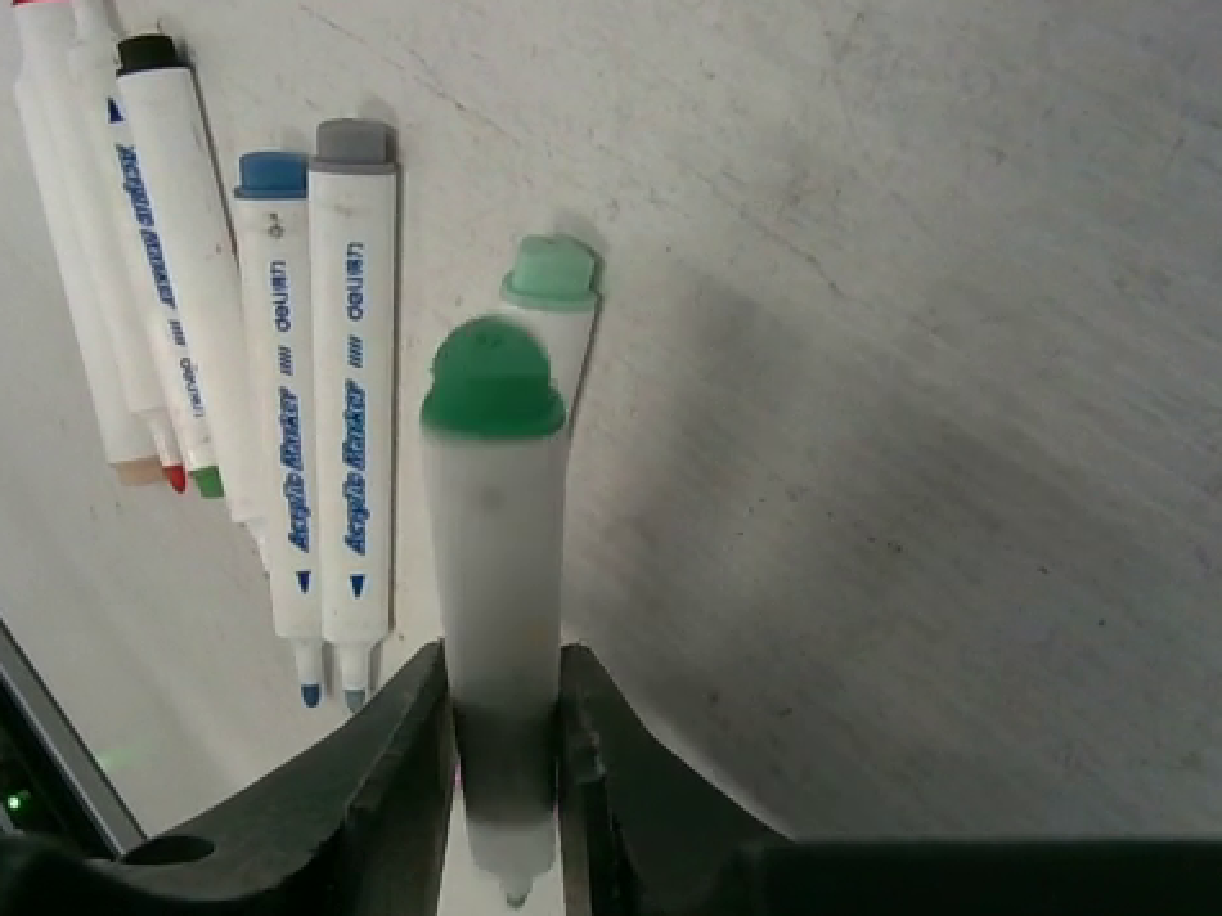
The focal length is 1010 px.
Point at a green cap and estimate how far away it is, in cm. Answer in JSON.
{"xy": [492, 389], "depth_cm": 8.2}
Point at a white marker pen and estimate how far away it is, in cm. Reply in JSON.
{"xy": [155, 81], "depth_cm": 18.5}
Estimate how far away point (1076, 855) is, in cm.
3.5
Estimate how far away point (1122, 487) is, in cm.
9.7
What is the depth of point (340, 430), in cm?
17.3
